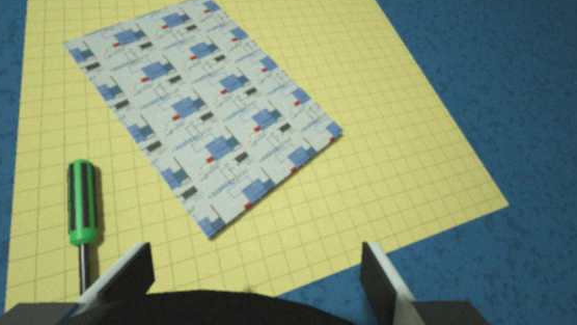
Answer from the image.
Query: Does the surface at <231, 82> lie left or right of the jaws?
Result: Left
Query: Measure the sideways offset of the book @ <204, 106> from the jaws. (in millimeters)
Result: 66 millimeters left
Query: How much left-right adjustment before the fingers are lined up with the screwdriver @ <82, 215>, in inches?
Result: 5.3 inches left
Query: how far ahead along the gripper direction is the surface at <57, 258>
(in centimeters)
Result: 8.0 centimeters
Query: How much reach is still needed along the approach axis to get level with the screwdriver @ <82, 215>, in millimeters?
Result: 87 millimeters
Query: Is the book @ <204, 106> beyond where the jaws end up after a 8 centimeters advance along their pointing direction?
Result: Yes
